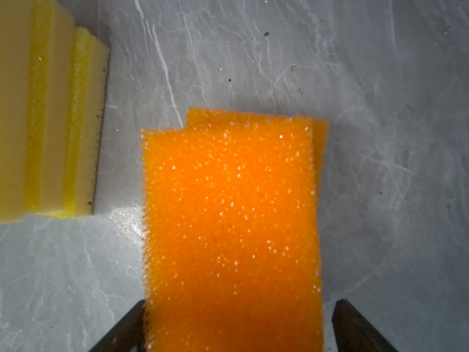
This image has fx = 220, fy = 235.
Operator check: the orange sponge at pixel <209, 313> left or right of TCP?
left
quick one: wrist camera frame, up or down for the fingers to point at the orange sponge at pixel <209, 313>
up
